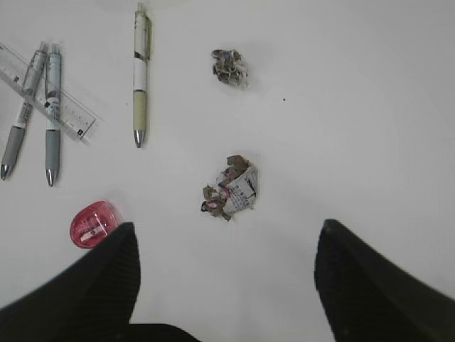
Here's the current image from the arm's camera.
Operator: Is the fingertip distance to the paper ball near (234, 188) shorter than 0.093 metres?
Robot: no
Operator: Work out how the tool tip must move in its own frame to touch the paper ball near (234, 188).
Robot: 0.009 metres right / 0.067 metres down / 0.149 metres forward
